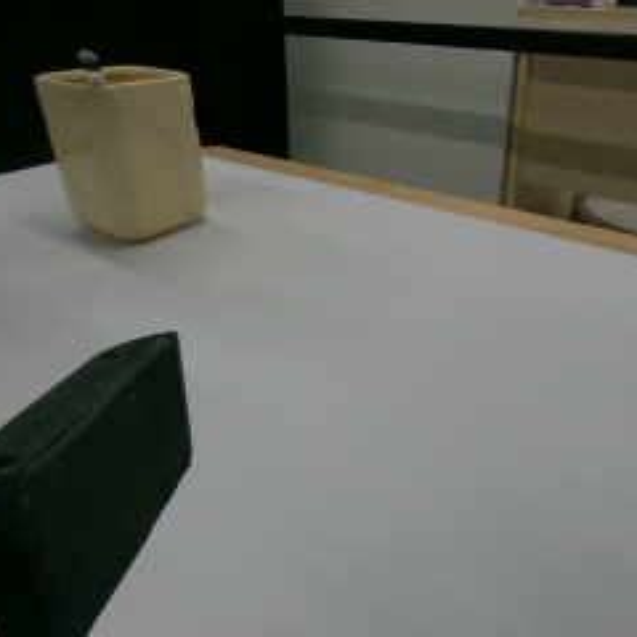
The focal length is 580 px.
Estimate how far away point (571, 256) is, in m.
0.41
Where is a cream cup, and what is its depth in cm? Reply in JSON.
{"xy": [123, 152], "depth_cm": 38.4}
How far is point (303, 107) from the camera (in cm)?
179.3
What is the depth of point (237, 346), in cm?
30.2
